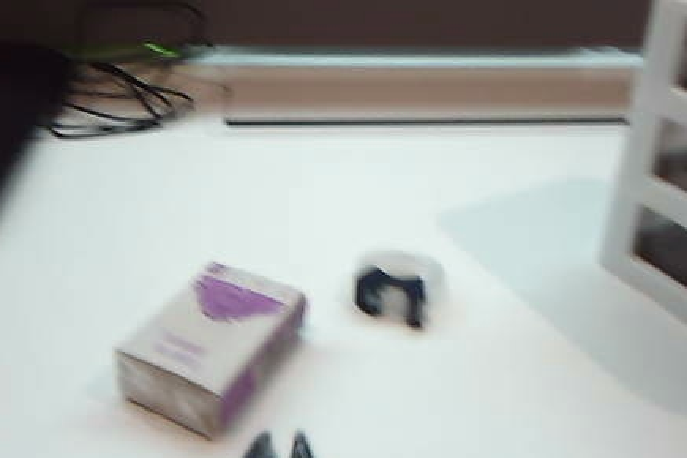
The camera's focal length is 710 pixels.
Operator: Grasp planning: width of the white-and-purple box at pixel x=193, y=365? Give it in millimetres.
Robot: 77 millimetres
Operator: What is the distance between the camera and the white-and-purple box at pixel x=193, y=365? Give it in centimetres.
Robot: 29.2 centimetres
